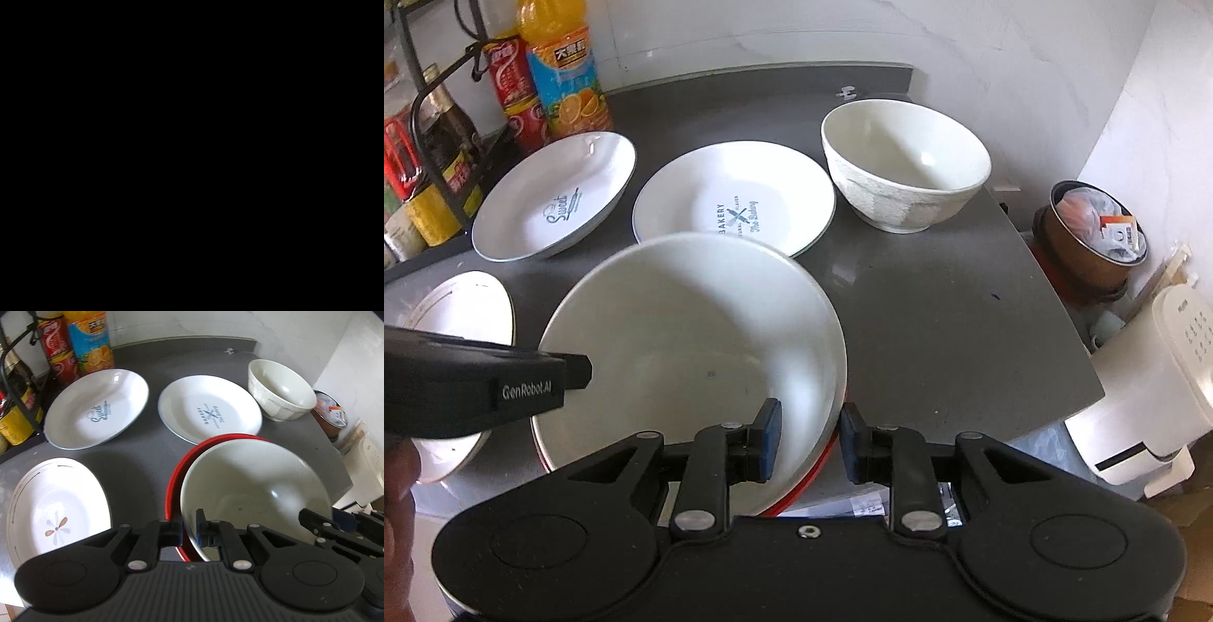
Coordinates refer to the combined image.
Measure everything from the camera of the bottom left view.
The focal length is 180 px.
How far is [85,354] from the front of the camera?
0.823 feet

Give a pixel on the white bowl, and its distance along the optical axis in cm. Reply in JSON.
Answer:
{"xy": [253, 487], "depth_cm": 19.8}

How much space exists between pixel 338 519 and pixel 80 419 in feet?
1.328

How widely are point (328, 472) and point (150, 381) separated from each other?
0.415m

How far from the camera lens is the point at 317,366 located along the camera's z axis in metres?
0.600

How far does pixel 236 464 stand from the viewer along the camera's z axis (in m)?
0.179

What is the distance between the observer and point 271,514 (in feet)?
0.633

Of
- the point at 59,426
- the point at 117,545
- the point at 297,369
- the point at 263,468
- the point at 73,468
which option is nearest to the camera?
the point at 117,545

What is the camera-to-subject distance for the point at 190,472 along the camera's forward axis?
145mm

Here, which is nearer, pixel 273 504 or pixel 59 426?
pixel 273 504

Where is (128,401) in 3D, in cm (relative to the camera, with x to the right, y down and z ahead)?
(-11.2, -12.8, 29.6)

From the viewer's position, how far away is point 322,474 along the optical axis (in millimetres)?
278

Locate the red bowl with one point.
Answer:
(174, 478)

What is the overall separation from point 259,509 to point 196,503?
0.303 ft

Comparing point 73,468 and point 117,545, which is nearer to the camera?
point 117,545

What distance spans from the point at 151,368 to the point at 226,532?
40.5 cm

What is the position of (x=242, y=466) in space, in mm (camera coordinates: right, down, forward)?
(55, -5, 184)

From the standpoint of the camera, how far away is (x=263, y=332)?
40.7 centimetres

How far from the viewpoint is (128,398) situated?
299mm
